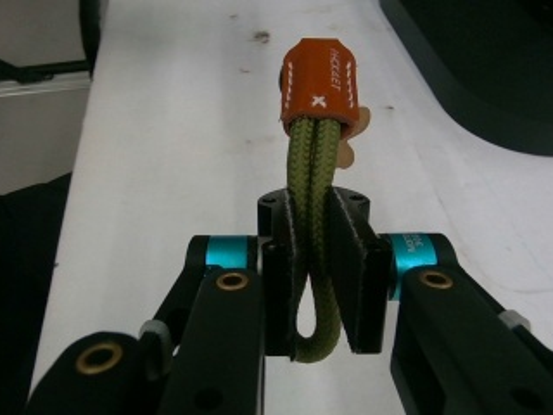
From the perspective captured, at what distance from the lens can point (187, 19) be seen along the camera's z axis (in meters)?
0.404

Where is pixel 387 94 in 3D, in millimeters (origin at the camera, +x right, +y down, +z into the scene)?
(93, -95, 316)

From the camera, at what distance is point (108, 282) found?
0.234 metres

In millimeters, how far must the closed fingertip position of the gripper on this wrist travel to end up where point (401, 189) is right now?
170

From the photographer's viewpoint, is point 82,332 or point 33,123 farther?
point 33,123

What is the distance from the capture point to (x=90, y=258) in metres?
0.245

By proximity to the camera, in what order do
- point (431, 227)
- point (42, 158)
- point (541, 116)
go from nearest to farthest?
point (431, 227) < point (541, 116) < point (42, 158)

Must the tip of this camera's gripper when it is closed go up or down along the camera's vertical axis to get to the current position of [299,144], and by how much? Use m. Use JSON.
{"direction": "up", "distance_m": 0.022}

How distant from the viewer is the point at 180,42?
0.380m

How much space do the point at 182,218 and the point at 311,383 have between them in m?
0.134

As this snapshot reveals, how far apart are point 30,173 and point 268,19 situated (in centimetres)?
106.8

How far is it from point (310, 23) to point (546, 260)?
0.986 feet

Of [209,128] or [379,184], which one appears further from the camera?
[209,128]

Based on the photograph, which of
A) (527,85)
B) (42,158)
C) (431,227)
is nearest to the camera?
(431,227)

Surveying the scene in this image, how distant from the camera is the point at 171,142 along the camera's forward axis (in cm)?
30.0

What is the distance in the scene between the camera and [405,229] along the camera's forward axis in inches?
9.59

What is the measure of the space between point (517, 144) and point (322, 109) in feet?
0.781

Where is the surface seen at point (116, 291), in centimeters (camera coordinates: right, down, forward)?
(-9.9, 5.2, 23.1)

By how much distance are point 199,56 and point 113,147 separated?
130 millimetres

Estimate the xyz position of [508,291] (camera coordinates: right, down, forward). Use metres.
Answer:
(0.133, 0.048, 0.217)

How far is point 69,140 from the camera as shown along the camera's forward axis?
1214 millimetres

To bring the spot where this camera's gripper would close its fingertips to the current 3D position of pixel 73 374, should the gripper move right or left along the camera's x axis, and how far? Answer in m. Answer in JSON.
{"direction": "left", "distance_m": 0.033}

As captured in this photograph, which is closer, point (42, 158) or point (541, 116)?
point (541, 116)

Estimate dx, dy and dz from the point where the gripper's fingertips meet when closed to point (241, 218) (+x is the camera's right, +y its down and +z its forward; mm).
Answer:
(-31, 1, 144)

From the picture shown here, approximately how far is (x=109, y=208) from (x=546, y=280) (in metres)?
0.284

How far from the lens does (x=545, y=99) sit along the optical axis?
301mm

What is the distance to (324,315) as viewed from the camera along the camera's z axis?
0.091m
